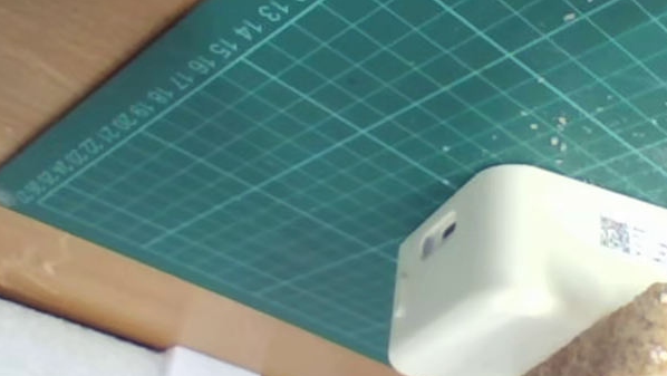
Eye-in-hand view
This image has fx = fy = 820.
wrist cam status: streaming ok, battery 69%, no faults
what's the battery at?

Battery is at 69%.

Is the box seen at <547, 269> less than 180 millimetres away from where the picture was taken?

No.

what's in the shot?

A green gridded cutting mat on a wooden surface, with a rounded off-white plastic casing on it and a rough brown speckled object at the lower right.

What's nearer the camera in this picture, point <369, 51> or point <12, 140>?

Point <369, 51>.

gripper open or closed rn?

can't tell from this view

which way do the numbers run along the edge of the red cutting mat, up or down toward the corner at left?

The mat is green, not red, and its numbers go up toward the left corner.

